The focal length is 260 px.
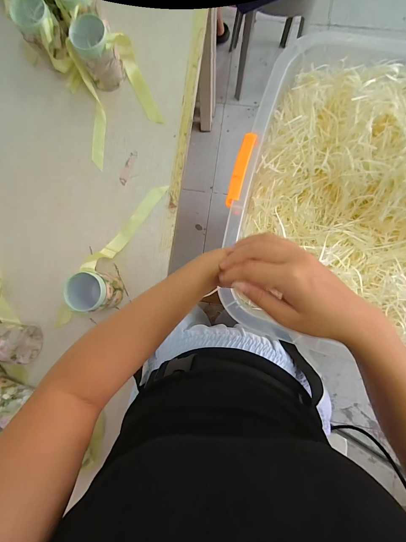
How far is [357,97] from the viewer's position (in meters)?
0.41

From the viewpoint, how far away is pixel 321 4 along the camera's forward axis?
125.8 cm

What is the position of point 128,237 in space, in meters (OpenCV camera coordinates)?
(-0.152, -0.068, 0.530)

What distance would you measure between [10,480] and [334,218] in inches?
21.04

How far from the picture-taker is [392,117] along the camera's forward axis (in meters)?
0.41

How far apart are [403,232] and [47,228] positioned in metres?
0.66

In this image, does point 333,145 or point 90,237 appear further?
point 90,237

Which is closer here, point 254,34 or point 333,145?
point 333,145

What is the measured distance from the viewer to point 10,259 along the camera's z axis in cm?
54.4

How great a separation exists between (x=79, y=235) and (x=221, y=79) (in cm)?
118.3

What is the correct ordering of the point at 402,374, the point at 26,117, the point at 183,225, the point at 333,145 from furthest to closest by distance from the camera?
the point at 183,225
the point at 26,117
the point at 333,145
the point at 402,374

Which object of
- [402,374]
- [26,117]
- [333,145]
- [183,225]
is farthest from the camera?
[183,225]

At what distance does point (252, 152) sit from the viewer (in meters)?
0.41

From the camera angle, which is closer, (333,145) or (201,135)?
(333,145)

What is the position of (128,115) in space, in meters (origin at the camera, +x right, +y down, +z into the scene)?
(-0.157, -0.326, 0.547)

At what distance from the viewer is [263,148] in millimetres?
460

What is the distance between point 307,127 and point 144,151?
31.6 cm

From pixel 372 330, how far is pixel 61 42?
72.3 cm

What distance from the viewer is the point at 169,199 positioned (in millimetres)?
532

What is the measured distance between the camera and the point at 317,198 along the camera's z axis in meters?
0.48

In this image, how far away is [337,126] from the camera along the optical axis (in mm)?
435

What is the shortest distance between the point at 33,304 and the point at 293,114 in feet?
2.03

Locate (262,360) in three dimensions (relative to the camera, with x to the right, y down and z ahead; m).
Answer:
(0.080, 0.120, 0.351)
